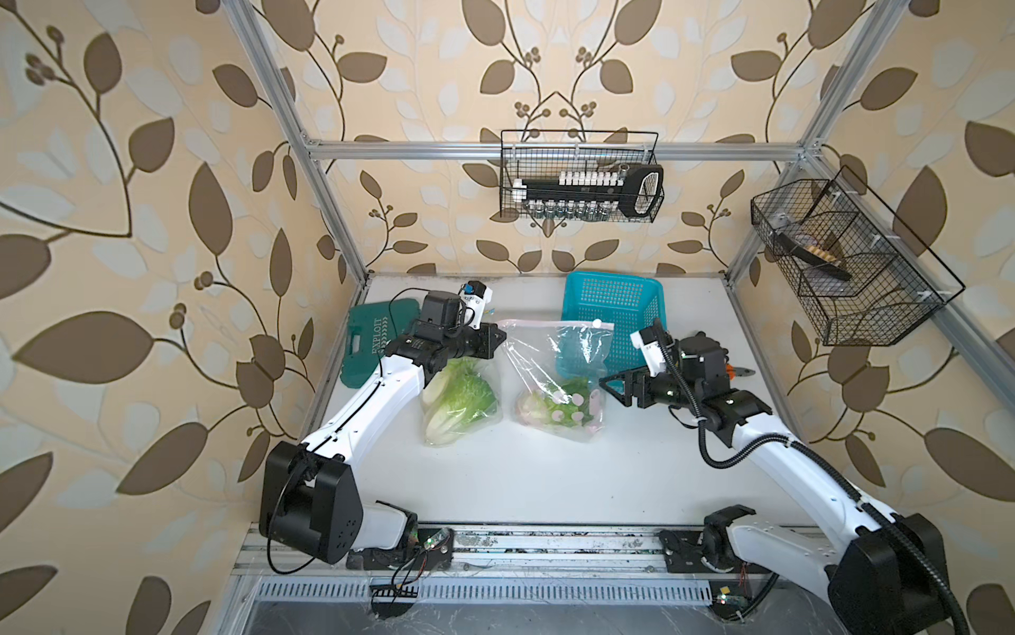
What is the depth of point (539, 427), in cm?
85.5
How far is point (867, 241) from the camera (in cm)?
73.7
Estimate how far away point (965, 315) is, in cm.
59.2
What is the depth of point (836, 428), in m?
0.86
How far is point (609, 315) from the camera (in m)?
1.13
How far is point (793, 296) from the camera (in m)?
0.77
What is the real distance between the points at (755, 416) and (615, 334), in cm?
26.4
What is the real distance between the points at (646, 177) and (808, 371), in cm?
62.1
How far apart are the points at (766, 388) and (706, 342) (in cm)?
48.2
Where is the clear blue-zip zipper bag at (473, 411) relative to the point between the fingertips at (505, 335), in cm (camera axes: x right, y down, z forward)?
-6.9, 16.8, 2.2
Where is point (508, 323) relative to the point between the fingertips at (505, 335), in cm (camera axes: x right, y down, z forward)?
0.7, -2.5, 0.1
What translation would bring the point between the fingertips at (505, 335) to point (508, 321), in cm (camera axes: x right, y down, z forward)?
0.8, -2.8, -0.1
